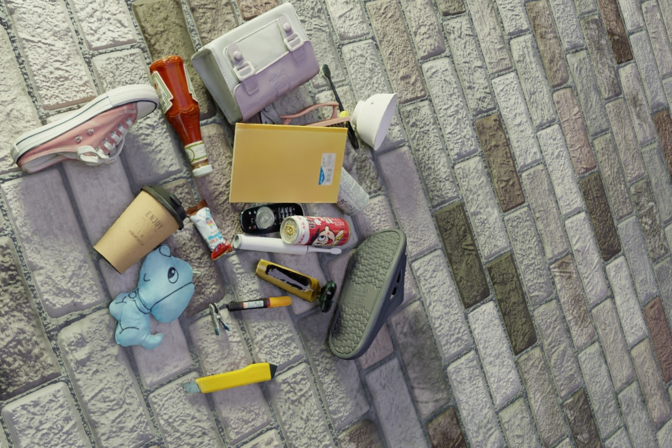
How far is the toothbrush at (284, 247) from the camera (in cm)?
109.8
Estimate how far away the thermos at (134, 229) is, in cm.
94.3
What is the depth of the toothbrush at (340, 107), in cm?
118.8
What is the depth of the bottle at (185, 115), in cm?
100.9
